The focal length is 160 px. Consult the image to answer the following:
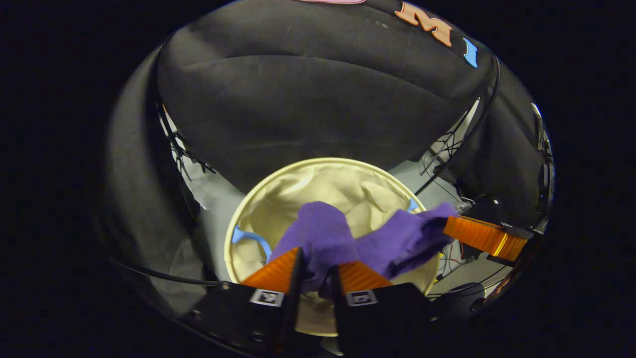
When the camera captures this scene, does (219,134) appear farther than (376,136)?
No

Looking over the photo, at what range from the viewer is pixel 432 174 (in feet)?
2.891

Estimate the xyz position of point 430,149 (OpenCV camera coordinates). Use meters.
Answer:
(0.871, -0.282, 0.975)

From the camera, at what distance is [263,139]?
477mm

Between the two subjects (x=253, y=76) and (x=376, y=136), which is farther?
(x=376, y=136)

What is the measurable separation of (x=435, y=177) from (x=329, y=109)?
534 millimetres

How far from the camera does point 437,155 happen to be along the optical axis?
824 millimetres

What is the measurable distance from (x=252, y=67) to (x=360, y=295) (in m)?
0.481

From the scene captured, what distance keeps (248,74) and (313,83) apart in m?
0.177

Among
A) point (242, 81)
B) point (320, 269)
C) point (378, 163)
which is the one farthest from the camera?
point (378, 163)

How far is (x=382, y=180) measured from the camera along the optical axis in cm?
28.8

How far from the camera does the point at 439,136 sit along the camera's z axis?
24.03 inches

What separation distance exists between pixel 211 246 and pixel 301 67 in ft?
2.679

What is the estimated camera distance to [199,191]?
69.9cm

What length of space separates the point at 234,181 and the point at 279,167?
227mm

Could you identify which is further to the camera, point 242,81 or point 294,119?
point 294,119

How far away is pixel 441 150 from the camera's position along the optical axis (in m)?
0.779

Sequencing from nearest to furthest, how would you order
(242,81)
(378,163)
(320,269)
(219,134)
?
(320,269) < (242,81) < (219,134) < (378,163)

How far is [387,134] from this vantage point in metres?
0.561

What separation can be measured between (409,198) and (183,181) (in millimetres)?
731

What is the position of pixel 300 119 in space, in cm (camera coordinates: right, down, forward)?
(-5.0, -21.7, 44.9)

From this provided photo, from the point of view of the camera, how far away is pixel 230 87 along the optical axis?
0.293 m

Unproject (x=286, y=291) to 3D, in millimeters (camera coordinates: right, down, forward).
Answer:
(-19, 76, 75)
